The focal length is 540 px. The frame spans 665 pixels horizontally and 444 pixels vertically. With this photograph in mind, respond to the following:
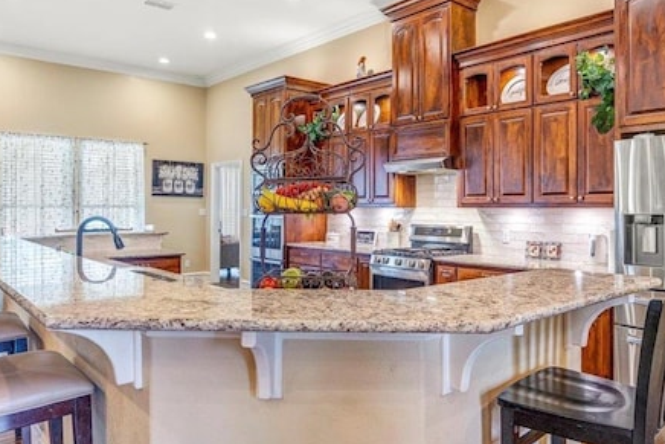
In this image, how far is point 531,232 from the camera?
434 cm

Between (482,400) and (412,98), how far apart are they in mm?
3528

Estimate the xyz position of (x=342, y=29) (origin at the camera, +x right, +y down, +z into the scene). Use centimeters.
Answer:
(12, -221, 621)

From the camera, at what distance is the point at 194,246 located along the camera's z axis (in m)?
8.74

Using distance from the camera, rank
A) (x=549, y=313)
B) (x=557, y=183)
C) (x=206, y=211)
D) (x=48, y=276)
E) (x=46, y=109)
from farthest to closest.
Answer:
(x=206, y=211), (x=46, y=109), (x=557, y=183), (x=48, y=276), (x=549, y=313)

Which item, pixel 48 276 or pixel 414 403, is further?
pixel 48 276

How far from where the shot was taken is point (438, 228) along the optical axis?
5.05 m

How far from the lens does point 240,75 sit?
8.08m

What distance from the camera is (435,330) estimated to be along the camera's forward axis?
4.06 feet

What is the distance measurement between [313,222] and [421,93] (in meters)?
2.22

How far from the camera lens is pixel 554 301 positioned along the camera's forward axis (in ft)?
5.03

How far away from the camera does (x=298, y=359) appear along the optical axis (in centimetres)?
158

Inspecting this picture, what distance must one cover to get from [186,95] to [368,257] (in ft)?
16.7

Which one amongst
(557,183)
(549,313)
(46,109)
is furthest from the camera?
(46,109)

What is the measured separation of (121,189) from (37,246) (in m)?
4.45

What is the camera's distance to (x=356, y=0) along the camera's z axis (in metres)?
5.46

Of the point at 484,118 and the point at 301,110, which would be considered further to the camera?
the point at 301,110

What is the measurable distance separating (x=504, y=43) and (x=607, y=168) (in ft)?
4.27

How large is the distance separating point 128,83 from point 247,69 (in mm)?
1808

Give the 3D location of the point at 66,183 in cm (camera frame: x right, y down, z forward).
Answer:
(-366, -53, 763)

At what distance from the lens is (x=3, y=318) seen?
2846 mm

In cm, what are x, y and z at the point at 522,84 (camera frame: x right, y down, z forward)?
(149, -107, 416)

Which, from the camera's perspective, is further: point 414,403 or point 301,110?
point 301,110
